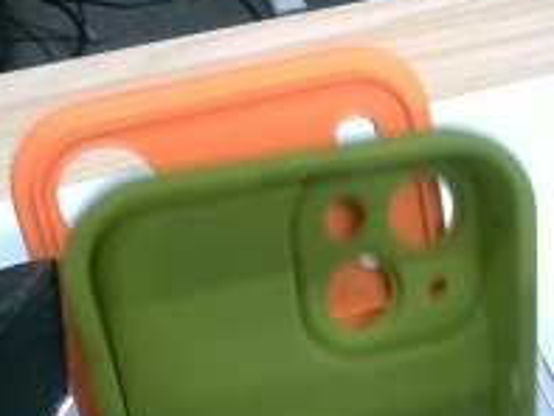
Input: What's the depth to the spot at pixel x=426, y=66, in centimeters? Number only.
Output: 31.7
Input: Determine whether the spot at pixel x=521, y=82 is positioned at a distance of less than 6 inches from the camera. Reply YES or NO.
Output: NO
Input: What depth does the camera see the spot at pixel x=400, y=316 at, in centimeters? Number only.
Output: 9.2
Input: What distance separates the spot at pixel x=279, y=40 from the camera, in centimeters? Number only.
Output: 32.9
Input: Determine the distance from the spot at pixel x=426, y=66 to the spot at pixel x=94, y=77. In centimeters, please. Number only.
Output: 16.8
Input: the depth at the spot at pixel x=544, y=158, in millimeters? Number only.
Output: 252
